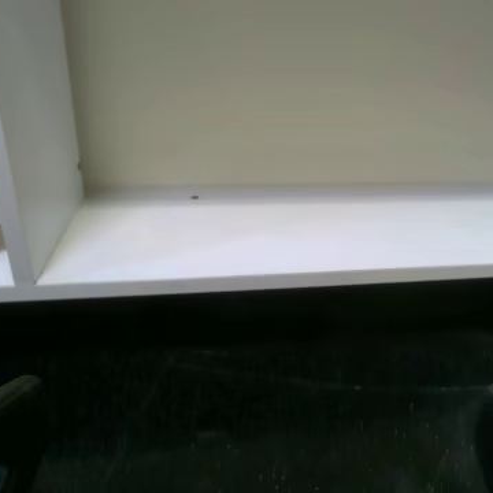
Question: Is it a move to the right to line the TCP up with the white divider @ (10, 28)? Reply YES or NO.
Answer: NO

Question: How far off is the white divider @ (10, 28) from whoever took this picture in cm?
Answer: 27.2 centimetres

Question: Please tell me if, in the camera image, the end effector must shift up or down to be aimed at the white divider @ (10, 28).
Answer: up

